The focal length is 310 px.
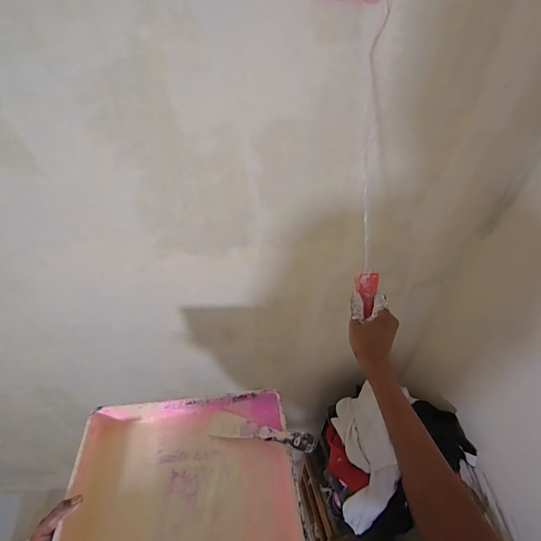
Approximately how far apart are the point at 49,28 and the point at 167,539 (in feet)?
2.725

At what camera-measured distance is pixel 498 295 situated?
34.67 inches

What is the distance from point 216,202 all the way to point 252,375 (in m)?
0.777

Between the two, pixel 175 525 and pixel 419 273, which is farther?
pixel 419 273

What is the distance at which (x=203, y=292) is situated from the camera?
3.162ft

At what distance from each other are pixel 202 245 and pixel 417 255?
614 millimetres

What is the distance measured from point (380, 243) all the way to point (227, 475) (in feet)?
2.118

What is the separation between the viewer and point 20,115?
1.977 ft

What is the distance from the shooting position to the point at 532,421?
2.932 ft

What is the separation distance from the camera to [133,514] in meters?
0.503

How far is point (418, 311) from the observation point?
3.837 feet

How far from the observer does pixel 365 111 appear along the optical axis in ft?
2.064

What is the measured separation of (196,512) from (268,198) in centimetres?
62.0

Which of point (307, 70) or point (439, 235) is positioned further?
point (439, 235)

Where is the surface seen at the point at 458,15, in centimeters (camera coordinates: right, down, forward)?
(32.1, -43.7, 53.8)

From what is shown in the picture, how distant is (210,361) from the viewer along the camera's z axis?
1172 millimetres

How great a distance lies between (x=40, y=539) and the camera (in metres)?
0.429

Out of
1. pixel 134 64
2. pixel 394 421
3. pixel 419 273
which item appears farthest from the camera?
pixel 419 273

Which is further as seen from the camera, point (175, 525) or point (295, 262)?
point (295, 262)

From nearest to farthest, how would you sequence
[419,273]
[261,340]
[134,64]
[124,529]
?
1. [124,529]
2. [134,64]
3. [419,273]
4. [261,340]

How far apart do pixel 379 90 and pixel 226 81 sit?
0.292m

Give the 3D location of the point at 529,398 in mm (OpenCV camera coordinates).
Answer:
(743, 366, 902)

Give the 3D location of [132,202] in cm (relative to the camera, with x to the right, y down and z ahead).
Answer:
(-32.6, -16.0, 74.0)
